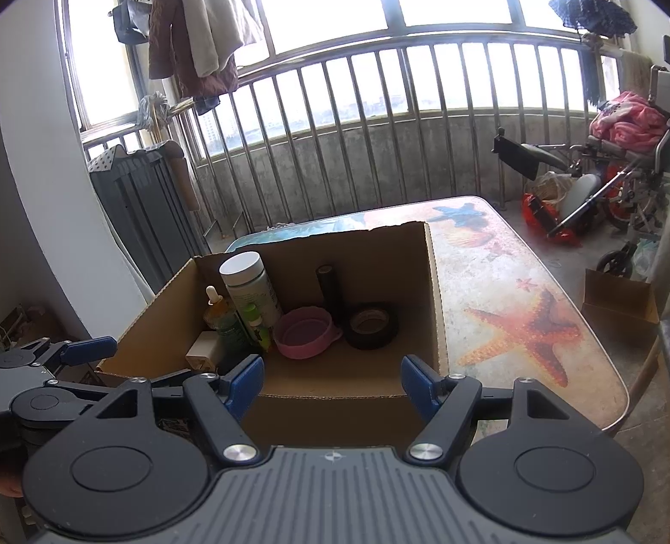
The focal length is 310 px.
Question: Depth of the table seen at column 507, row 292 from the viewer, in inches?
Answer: Looks like 15.1in.

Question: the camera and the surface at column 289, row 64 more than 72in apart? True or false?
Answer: false

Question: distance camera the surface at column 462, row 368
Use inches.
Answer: Close to 12.0in.

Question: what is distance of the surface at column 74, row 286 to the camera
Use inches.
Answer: About 30.2in from the camera.

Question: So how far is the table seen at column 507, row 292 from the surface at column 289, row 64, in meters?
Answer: Roughly 1.525m in a straight line.

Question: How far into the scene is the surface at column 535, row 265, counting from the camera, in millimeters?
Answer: Depth: 417mm.

